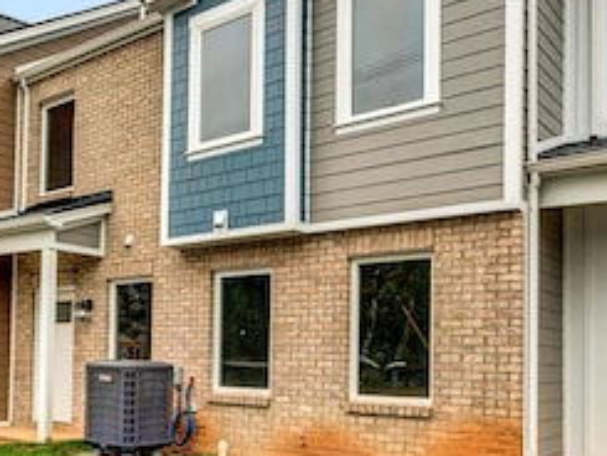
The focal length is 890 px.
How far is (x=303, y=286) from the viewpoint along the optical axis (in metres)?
9.70

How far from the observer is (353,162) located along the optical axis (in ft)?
30.3

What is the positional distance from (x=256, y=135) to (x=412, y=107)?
2009 millimetres

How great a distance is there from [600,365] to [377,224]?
8.22ft

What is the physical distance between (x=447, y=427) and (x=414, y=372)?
62 centimetres

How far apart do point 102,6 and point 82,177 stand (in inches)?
110

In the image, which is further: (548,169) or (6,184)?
(6,184)

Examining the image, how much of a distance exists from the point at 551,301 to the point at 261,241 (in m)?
3.25

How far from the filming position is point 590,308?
8.84 m

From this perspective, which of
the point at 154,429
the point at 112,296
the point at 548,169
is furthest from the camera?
the point at 112,296

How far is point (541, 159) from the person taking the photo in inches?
322

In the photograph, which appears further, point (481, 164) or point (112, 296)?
point (112, 296)

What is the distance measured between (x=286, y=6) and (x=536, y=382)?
468 cm

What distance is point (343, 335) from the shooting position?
933cm

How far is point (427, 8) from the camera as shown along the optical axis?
8669mm

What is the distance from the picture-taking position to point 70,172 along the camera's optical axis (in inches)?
538

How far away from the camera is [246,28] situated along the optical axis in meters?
10.3

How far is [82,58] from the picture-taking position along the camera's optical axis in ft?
43.4

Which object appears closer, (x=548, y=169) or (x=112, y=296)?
(x=548, y=169)

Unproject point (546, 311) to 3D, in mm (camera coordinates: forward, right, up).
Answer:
(8563, 2290, -765)

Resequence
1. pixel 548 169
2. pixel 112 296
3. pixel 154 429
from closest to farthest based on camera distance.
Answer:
pixel 548 169 < pixel 154 429 < pixel 112 296

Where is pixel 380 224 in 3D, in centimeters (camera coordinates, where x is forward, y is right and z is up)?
(898, 77, 5)

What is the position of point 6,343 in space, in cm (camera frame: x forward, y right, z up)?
(1411, -470, -179)
